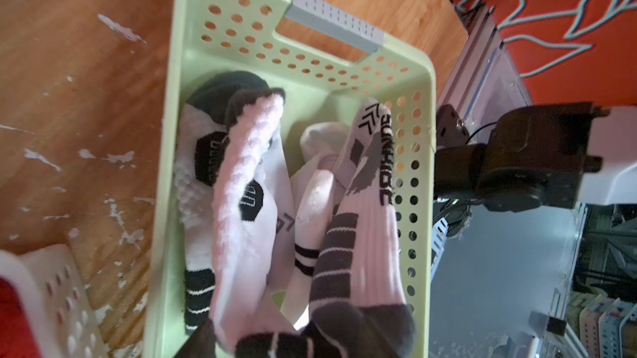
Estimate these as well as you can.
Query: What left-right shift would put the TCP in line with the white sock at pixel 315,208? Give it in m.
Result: Right: 0.020 metres
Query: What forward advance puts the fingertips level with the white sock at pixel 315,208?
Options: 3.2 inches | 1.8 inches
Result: 3.2 inches
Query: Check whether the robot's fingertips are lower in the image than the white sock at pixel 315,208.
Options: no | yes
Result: yes
